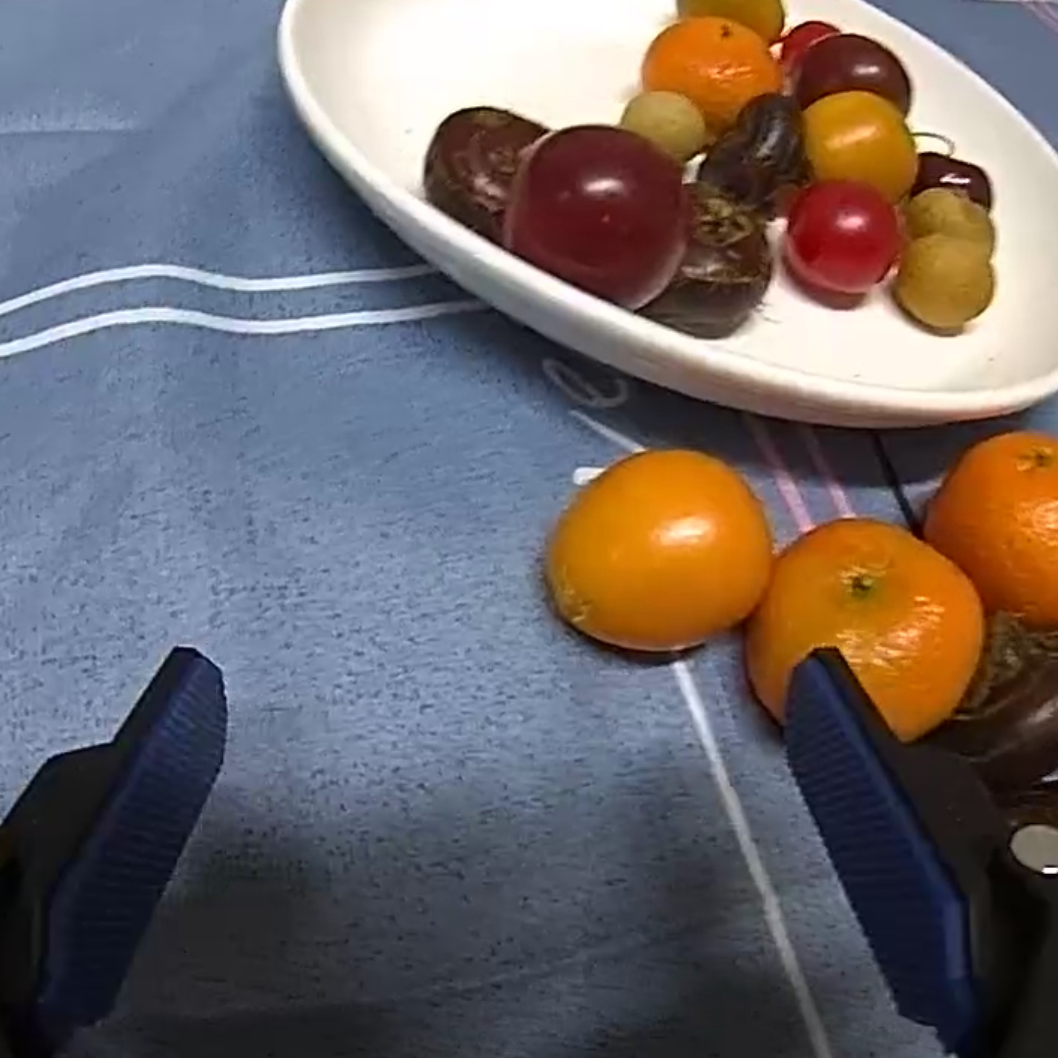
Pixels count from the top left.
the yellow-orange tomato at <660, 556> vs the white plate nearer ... The yellow-orange tomato.
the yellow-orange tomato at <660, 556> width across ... 3.8 centimetres.
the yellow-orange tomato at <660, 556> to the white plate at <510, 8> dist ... 22.6 centimetres.
